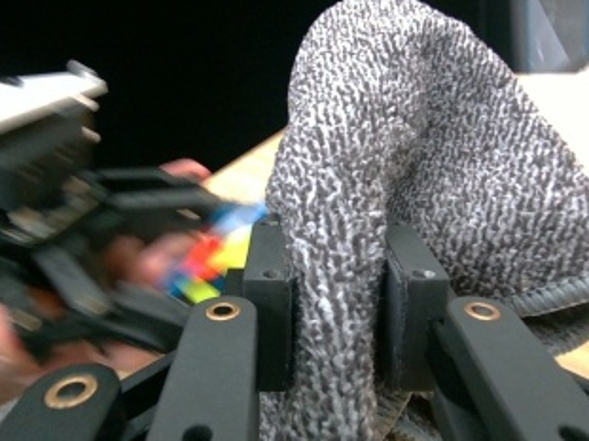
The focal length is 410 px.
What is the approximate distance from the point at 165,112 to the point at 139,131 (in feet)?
0.27

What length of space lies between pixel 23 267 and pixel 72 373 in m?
0.14

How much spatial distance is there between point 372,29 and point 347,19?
1.0 centimetres

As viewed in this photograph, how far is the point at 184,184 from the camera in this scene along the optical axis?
0.21 meters

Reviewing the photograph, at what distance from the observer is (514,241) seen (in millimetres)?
108

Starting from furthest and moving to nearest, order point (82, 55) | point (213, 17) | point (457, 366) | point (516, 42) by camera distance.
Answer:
point (516, 42) → point (213, 17) → point (82, 55) → point (457, 366)

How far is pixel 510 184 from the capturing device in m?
0.11

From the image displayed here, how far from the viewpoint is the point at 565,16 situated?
5.315ft

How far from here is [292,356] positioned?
7.9cm

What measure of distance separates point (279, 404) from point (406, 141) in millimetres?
66

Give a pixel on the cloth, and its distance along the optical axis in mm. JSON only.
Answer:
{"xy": [425, 175], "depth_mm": 117}

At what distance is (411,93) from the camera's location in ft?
0.34

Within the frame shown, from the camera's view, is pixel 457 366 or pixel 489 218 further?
pixel 489 218

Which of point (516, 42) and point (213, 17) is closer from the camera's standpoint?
point (213, 17)

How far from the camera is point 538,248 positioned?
107mm

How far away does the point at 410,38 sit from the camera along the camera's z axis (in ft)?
0.35

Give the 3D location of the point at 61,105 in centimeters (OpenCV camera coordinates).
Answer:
(-9.4, -4.7, 16.5)

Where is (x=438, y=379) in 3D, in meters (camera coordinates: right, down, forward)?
(0.025, 0.028, 0.072)
